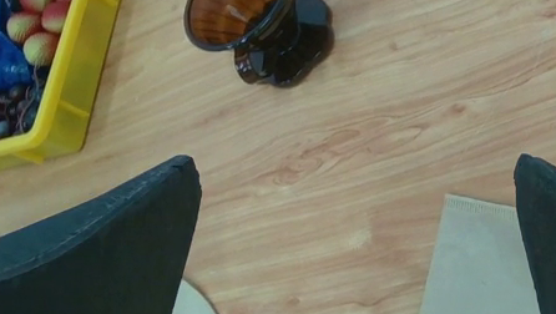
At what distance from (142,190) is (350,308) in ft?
0.925

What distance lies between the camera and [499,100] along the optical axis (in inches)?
14.10

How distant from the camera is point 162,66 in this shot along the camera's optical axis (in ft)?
1.924

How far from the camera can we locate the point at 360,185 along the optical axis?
40.1 cm

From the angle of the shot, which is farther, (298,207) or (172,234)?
(298,207)

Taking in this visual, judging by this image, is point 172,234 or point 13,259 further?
point 172,234

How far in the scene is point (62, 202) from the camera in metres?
0.596

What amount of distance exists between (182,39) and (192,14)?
0.440 ft

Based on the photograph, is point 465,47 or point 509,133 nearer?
point 509,133

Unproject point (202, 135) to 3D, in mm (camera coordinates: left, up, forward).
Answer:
(68, 22, 515)

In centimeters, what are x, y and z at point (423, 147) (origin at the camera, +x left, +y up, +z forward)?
(-10.6, 0.7, 38.0)

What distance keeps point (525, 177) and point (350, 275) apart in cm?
26.2

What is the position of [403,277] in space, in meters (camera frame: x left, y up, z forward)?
(-0.085, -0.080, 0.359)

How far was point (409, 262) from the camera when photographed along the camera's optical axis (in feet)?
1.178

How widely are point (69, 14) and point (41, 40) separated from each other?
0.040 m

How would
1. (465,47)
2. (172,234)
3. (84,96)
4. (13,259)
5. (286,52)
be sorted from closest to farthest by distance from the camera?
(13,259)
(172,234)
(465,47)
(286,52)
(84,96)

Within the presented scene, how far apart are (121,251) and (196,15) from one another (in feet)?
1.236

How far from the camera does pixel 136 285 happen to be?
11.7cm

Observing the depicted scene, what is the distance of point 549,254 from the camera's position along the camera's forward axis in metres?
0.115

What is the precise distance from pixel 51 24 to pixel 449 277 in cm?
50.1

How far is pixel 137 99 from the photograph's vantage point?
591 millimetres

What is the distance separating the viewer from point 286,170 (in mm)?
446

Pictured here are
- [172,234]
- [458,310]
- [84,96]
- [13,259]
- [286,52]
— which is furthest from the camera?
[84,96]
